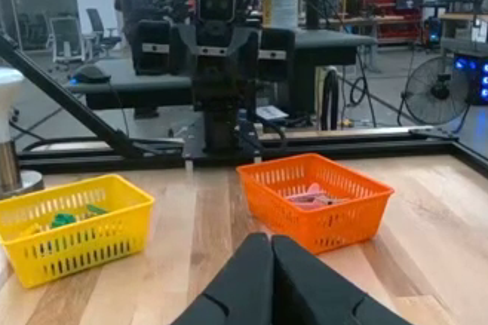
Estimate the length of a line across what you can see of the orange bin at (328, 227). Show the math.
Real size ≈ 17.4 cm
Edge pixels: (237, 168), (375, 230)
Apparent size = √((375 - 237)² + (230 - 168)²) = 151 px
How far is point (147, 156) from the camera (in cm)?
76.1
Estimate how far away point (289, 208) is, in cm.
48.0
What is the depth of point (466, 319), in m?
0.380
